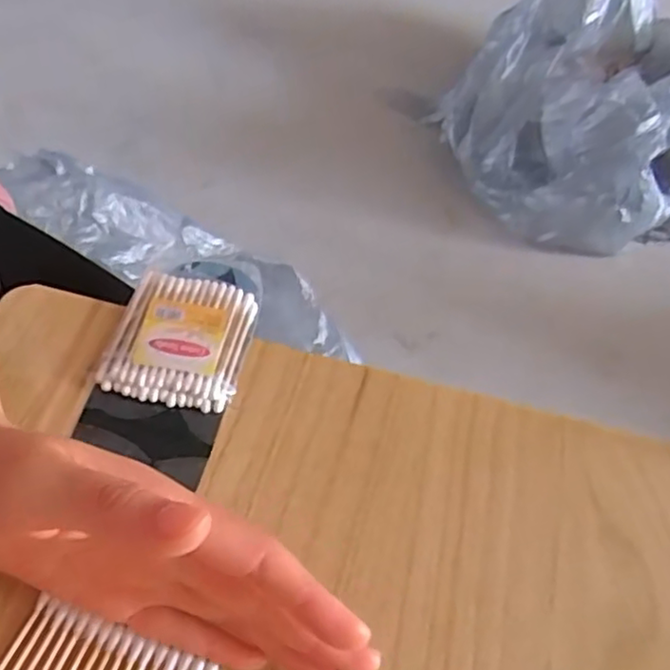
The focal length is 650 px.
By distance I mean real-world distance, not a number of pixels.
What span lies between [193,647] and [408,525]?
0.353 feet

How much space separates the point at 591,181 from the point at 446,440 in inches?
38.62

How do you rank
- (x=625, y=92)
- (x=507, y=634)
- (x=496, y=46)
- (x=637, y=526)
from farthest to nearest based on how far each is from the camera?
(x=496, y=46), (x=625, y=92), (x=637, y=526), (x=507, y=634)

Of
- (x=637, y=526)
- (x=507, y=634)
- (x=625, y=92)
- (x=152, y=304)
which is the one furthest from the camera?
(x=625, y=92)

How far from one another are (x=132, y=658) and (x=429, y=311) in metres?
0.957

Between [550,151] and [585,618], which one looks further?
[550,151]

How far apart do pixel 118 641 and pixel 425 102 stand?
1.464 metres

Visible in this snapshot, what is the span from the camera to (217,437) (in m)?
0.291

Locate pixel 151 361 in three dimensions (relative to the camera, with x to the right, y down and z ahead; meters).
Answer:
(-0.088, 0.014, 0.304)

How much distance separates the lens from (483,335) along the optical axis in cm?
112.3

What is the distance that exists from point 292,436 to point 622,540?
0.498 feet

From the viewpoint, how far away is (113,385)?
0.295 m

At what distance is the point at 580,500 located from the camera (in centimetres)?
30.3

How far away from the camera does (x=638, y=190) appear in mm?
1180

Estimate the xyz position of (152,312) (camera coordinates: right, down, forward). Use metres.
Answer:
(-0.092, -0.009, 0.324)

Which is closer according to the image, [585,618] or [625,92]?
[585,618]

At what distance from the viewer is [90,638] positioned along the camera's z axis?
21.7 centimetres

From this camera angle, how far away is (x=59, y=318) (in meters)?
0.322

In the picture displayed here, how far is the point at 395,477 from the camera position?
29.5 cm

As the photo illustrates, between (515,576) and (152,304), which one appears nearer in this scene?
(515,576)

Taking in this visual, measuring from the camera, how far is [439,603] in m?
0.256

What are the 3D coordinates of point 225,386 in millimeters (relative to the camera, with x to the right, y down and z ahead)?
(-53, 26, 305)

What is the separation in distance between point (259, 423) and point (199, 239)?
0.530 m
